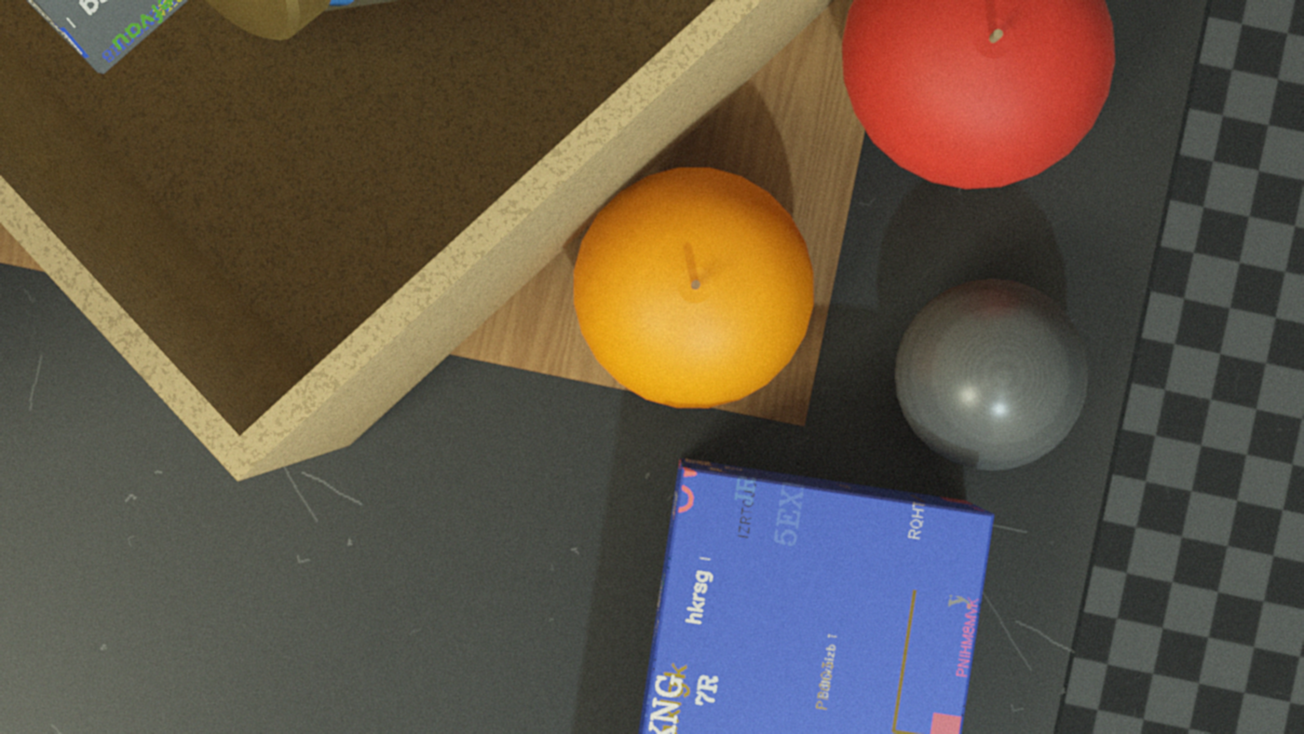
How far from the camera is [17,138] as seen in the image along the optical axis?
663 millimetres

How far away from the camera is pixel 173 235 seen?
2.570 ft

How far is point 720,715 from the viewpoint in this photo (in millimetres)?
751

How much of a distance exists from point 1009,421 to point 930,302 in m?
0.05

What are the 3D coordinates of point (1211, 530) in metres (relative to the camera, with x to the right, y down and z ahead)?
(0.310, 0.090, 1.470)

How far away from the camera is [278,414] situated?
59.5 cm

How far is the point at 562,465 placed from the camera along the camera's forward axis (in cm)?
81.6

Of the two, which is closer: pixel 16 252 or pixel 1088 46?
pixel 1088 46

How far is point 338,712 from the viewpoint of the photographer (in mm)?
817

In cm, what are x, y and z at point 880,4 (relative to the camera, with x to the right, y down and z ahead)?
(6.5, -10.3, 75.5)

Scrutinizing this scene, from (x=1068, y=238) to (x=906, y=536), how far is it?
0.12 meters

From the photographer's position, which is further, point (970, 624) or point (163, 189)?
point (163, 189)

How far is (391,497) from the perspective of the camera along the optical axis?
32.14 inches

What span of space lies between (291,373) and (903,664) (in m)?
0.19

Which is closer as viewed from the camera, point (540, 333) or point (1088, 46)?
point (1088, 46)

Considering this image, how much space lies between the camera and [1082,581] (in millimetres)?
817

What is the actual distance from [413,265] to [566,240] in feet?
0.17

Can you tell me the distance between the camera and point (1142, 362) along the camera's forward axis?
57.86 inches

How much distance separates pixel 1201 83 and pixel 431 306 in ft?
3.10

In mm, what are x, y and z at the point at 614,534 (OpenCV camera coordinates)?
(-12, 51, 817)

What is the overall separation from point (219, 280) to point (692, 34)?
0.805 feet
